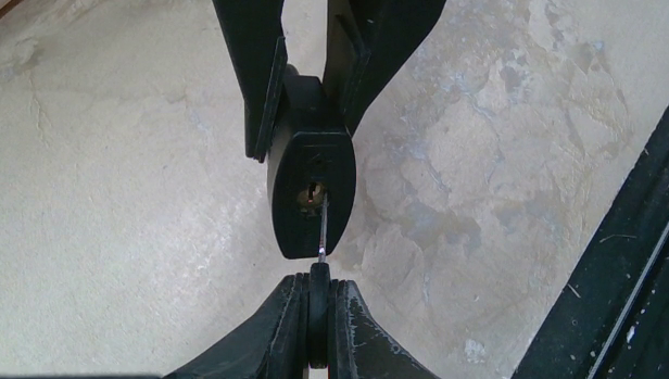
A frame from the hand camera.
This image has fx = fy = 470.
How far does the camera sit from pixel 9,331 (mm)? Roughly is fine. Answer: about 236 millimetres
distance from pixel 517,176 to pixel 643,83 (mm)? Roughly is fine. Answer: about 126 millimetres
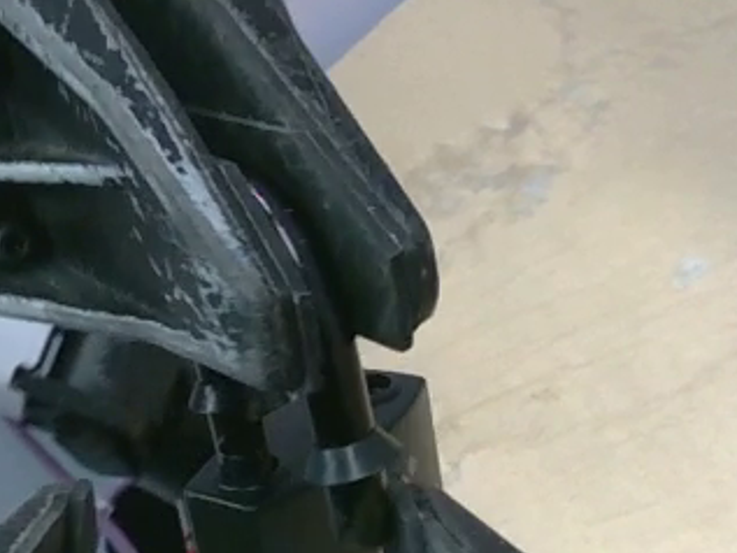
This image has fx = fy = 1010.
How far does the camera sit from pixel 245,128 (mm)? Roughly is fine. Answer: about 131 millimetres
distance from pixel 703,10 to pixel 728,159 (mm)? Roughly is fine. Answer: about 103 millimetres
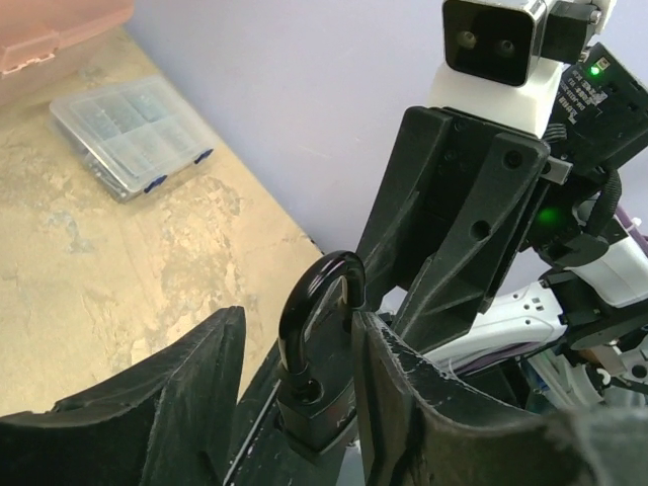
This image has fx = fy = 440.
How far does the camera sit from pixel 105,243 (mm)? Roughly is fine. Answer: about 484 millimetres
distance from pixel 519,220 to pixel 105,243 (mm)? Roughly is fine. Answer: about 436 millimetres
